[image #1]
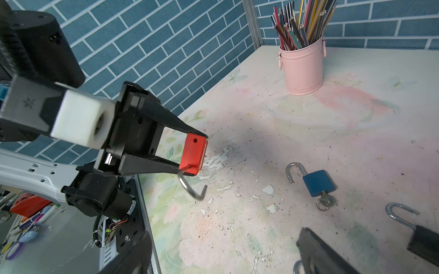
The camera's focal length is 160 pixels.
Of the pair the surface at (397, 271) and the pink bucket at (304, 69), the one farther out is the pink bucket at (304, 69).
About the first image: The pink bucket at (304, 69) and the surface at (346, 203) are 29 centimetres apart.
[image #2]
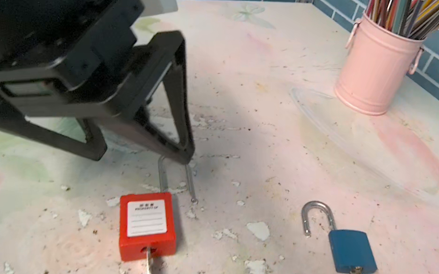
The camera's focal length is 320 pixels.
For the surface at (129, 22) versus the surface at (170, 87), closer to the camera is the surface at (129, 22).
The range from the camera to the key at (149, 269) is 23 centimetres.
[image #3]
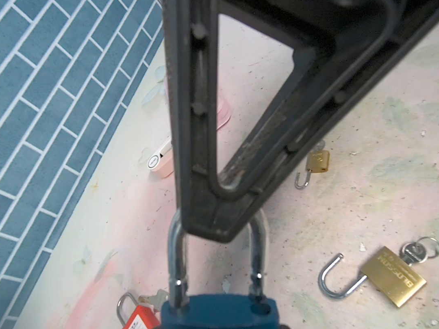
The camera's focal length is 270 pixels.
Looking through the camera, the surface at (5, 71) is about 49 centimetres away.
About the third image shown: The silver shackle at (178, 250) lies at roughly 8 centimetres from the camera.
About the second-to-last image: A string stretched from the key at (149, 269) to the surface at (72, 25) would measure 15 centimetres.
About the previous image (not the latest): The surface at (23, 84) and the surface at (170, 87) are 7 centimetres apart.
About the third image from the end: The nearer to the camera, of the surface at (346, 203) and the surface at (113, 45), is the surface at (346, 203).
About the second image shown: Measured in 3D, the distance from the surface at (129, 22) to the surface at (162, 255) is 16 centimetres.
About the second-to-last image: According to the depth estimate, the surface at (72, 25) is 17 centimetres from the camera.
